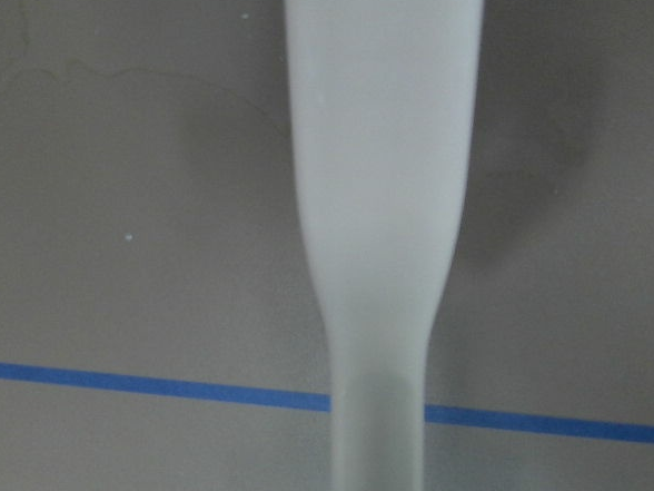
Question: Along the viewing direction, how far away is the surface at (315, 62)? Use a full sentence.
Answer: The scene depth at the surface at (315, 62) is 126 mm.

Question: Along the viewing direction, how far away is the surface at (501, 135)? Use a full sentence.
Answer: The scene depth at the surface at (501, 135) is 179 mm.

Question: Along the viewing direction, how far away is the surface at (199, 151)? Use a full sentence.
Answer: The scene depth at the surface at (199, 151) is 195 mm.

Question: Along the viewing direction, how far away is the surface at (424, 294)? Use a full sentence.
Answer: The scene depth at the surface at (424, 294) is 127 mm.

